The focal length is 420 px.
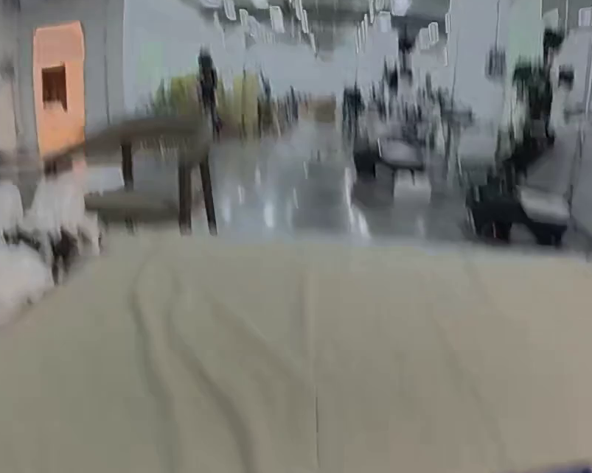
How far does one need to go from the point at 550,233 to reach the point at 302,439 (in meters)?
2.64

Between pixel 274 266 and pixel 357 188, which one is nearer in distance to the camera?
pixel 274 266

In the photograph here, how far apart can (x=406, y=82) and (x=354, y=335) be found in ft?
12.39

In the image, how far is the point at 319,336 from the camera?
59.4 cm

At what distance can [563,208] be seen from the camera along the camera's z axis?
2.45m

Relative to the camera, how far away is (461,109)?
12.947ft

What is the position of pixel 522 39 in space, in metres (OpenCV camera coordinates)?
(2.223, -2.060, 3.552)

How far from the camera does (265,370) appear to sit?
0.51 metres

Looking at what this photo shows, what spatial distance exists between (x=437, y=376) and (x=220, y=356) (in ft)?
0.96

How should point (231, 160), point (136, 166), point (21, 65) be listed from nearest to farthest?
point (136, 166), point (231, 160), point (21, 65)

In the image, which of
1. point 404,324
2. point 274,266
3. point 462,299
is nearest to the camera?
point 404,324

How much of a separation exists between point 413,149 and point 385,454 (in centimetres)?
413.7

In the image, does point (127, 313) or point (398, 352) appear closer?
point (398, 352)

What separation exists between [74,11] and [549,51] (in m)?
7.06

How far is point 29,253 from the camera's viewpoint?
2.476ft

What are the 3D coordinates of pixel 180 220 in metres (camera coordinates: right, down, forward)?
(-0.378, -0.058, 1.340)

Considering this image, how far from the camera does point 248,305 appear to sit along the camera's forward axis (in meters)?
0.67

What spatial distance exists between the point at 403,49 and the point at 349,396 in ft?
13.38

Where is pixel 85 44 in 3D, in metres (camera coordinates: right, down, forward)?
(-3.524, -3.396, 6.157)

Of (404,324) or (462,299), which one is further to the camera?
(462,299)

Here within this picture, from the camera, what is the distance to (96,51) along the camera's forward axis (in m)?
6.23

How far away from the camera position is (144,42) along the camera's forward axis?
252.40 inches

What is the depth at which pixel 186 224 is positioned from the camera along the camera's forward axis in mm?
1344
